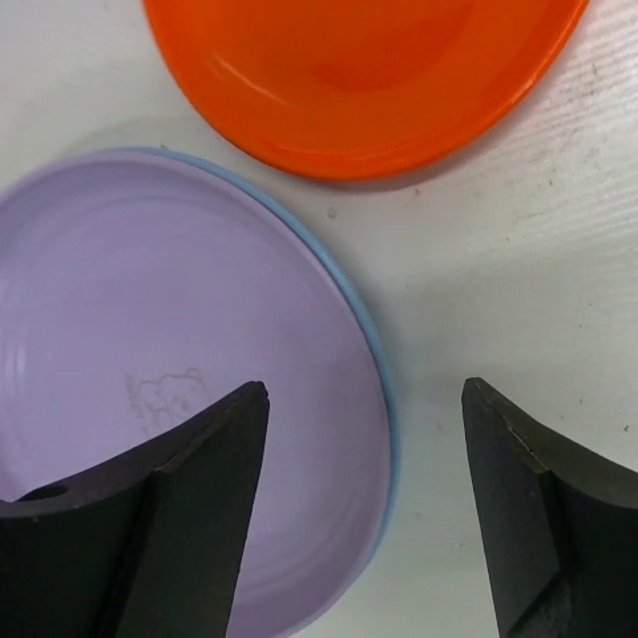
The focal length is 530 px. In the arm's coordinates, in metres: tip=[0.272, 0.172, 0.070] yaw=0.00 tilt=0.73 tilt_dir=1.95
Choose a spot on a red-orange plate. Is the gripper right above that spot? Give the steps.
Red-orange plate: at (331, 89)
Going straight down, the gripper lands at: (387, 370)
Error right in the image ≈ -0.022 m
Error up in the image ≈ 0.089 m
Image right, in the arm's axes = (cos(yaw), sin(yaw)) = (cos(0.00), sin(0.00)) = (1.000, 0.000)
Image up, in the arm's axes = (-sin(yaw), cos(yaw)) = (0.000, 1.000)
Move = error right × image right + error up × image up = -0.022 × (1.000, 0.000) + 0.089 × (0.000, 1.000) = (-0.022, 0.089) m
New position = tip + move = (0.272, 0.172) + (-0.022, 0.089) = (0.250, 0.261) m
Length of the move = √((-0.022)² + 0.089²) = 0.092 m
Lined up (within 0.02 m)? 0.092 ≥ 0.02, so no
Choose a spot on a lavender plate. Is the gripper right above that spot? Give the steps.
Lavender plate: at (130, 286)
Going straight down, the gripper lands at: (387, 370)
Error right in the image ≈ -0.106 m
Error up in the image ≈ 0.024 m
Image right, in the arm's axes = (cos(yaw), sin(yaw)) = (cos(0.00), sin(0.00)) = (1.000, 0.000)
Image up, in the arm's axes = (-sin(yaw), cos(yaw)) = (0.000, 1.000)
Move = error right × image right + error up × image up = -0.106 × (1.000, 0.000) + 0.024 × (0.000, 1.000) = (-0.106, 0.024) m
New position = tip + move = (0.272, 0.172) + (-0.106, 0.024) = (0.166, 0.196) m
Length of the move = √((-0.106)² + 0.024²) = 0.109 m
Lined up (within 0.02 m)? 0.109 ≥ 0.02, so no
